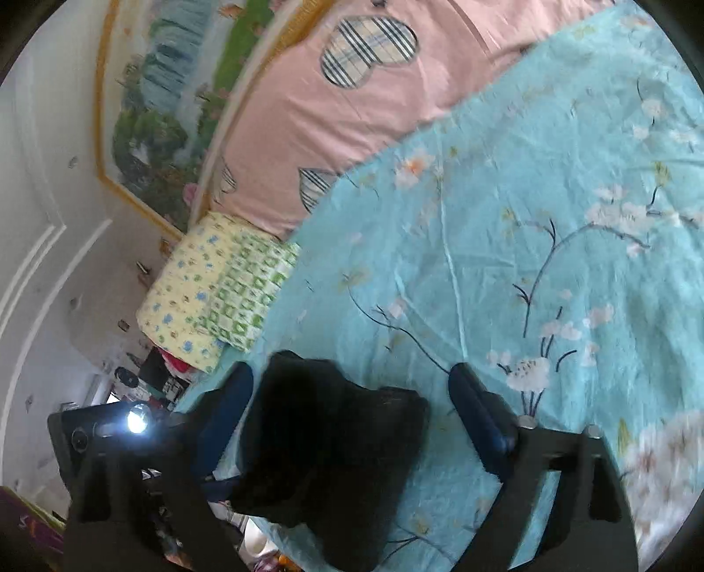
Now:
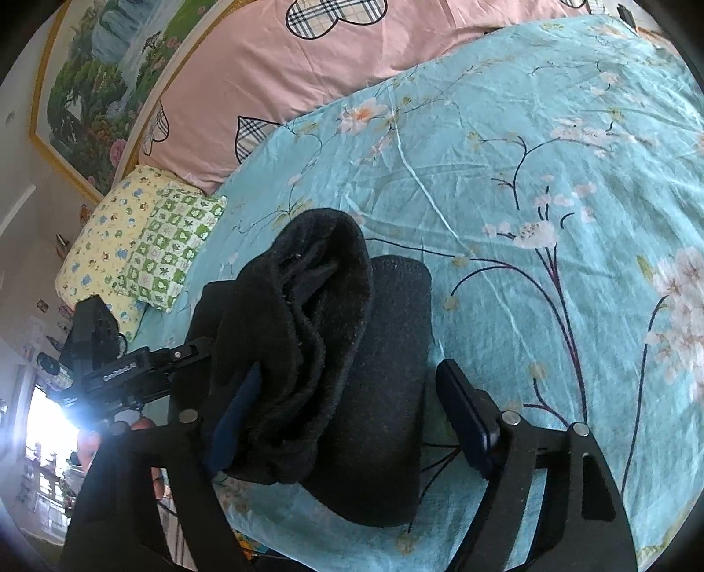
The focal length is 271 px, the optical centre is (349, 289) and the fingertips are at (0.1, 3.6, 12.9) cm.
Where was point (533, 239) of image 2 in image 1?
[524, 380]
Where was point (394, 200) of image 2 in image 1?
[430, 291]
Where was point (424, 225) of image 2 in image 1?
[445, 333]
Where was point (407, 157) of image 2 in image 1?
[447, 236]
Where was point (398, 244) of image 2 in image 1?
[422, 347]
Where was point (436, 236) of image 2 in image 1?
[450, 350]
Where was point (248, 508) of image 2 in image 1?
[286, 536]
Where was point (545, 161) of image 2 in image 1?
[570, 264]
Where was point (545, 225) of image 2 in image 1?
[541, 364]
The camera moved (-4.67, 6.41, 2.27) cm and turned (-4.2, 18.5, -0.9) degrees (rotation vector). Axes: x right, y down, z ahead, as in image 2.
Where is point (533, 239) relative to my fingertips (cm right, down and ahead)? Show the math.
In image 1: (524, 380)
Lens distortion: significant, but it mostly cancels in the depth
Corrected for the turn = (524, 380) rotated by (4.2, -18.5, 0.9) degrees = (415, 350)
Shift in x = 415 - 533 = -118 px
Pixels from centre = 415 - 349 = 66 px
Depth = (focal length * move right - pixels from centre * move ahead) / shift = (271 * (-4.67) - 66 * 2.27) / (-118) = (-1265.57 - 149.82) / (-118) = -1415.39 / (-118) = 12.0 cm
Right of the camera ~ 9.9 cm
Down from the camera ~ -2.7 cm
From the fingertips = (right, down, depth) - fingertips = (9.9, -2.7, 12.0) - (0.1, 3.6, 12.9) = (9.8, -6.3, -0.9) cm
Between the fingers? no
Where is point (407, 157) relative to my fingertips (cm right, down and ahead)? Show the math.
In image 1: (447, 236)
Lens distortion: too large to triangulate
Estimated depth ~ 25.6 cm
Right of the camera ~ 6.1 cm
Down from the camera ~ -13.8 cm
From the fingertips = (right, down, depth) - fingertips = (6.1, -13.8, 25.6) - (0.1, 3.6, 12.9) = (6.0, -17.4, 12.7) cm
Between the fingers? no
